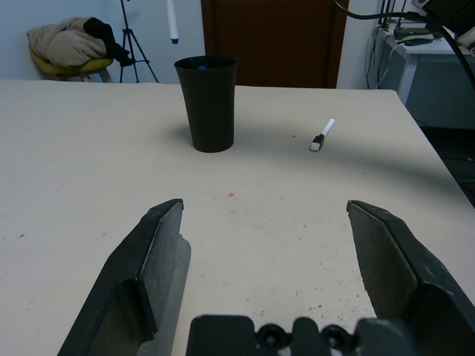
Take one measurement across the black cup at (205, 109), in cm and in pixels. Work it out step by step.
Real size ≈ 12.9 cm
Edges: (205, 55), (205, 151)
Apparent size = 151 - 55 = 96 px
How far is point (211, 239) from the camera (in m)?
0.263
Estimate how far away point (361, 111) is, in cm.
49.6
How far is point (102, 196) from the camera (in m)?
0.324
